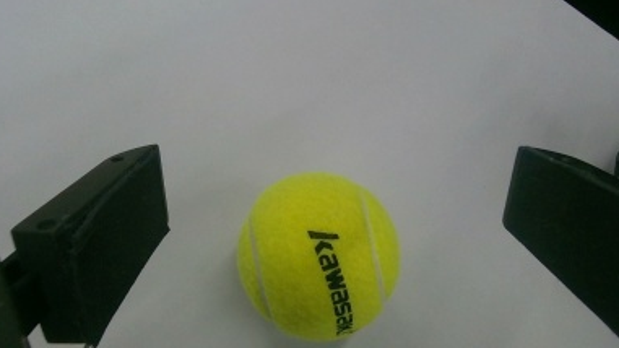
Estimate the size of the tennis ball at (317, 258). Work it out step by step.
Physical size ≈ 5.8 cm
Edges: (280, 327), (357, 185)
Size in pixels = √((357 - 280)² + (327 - 185)²) = 162 px
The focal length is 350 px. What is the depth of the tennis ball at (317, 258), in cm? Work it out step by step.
Distance from the camera = focal length × physical size / size in pixels = 350 × 5.8 / 162 = 12.5 cm
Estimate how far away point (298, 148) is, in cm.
20.8
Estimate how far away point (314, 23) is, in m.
0.26
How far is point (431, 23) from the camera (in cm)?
28.9
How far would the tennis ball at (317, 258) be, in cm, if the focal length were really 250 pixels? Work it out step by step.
Distance from the camera = focal length × physical size / size in pixels = 250 × 5.8 / 162 = 9.0 cm
